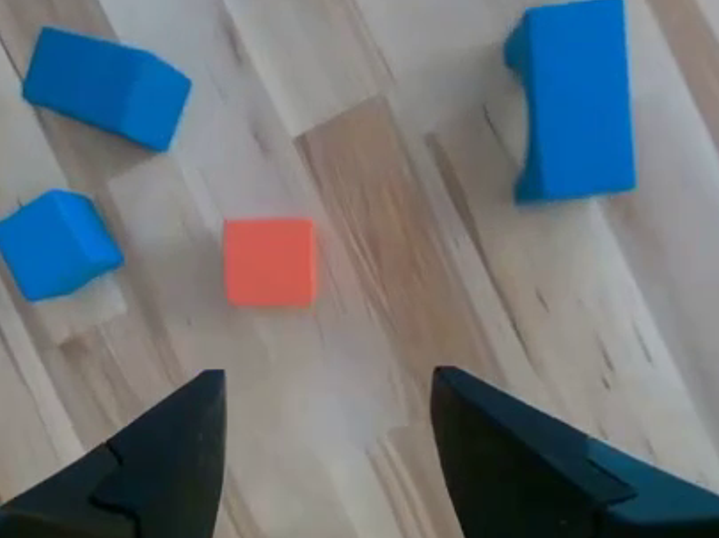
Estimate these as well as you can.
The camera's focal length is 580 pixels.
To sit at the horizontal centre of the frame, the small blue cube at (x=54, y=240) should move right.
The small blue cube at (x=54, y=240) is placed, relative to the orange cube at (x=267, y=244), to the left in this shot.
